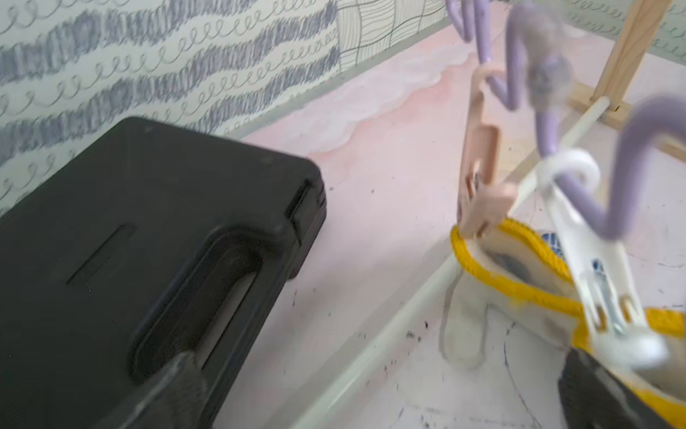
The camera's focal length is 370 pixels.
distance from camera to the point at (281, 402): 245 mm
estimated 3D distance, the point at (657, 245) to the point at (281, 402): 308 mm
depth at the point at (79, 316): 219 mm
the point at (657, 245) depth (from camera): 282 mm
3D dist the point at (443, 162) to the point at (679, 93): 327 mm
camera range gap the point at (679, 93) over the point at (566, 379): 300 mm
